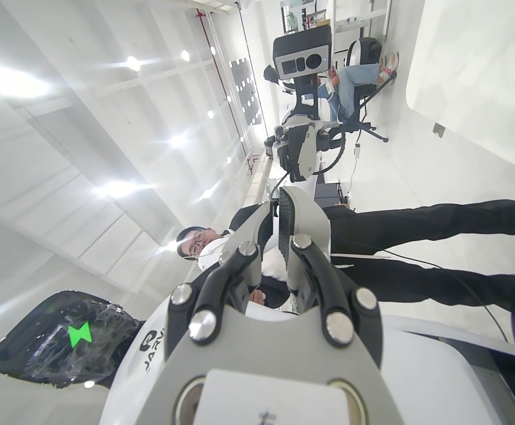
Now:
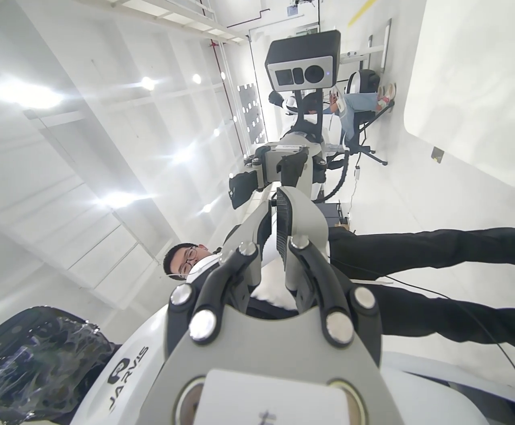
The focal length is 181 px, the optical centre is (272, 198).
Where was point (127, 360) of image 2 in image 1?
[154, 331]
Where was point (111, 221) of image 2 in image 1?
[113, 211]
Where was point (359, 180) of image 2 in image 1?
[359, 159]
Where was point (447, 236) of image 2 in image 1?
[444, 210]
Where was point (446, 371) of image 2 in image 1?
[438, 328]
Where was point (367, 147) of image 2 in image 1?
[368, 124]
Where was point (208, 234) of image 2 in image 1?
[211, 219]
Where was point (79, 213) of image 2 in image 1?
[81, 203]
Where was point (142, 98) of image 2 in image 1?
[129, 80]
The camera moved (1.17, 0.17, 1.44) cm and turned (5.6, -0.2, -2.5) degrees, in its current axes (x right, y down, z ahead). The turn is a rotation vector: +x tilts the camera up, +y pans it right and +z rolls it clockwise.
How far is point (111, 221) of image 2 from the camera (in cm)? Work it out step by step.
Match in image 1: (113, 211)
Lens distortion: small
Corrected for the turn = (113, 211) rotated by (-5.6, 0.2, 2.5) degrees = (112, 222)
Parallax in x = 112 - 111 = 1 px, too small to triangulate
Depth: about 260.7 cm
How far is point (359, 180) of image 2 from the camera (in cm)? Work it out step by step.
Match in image 1: (359, 159)
Lens distortion: small
Corrected for the turn = (359, 159) rotated by (-5.6, 0.2, 2.5) degrees = (360, 181)
Parallax in x = 360 - 359 = 1 px, too small to triangulate
Depth: about 321.9 cm
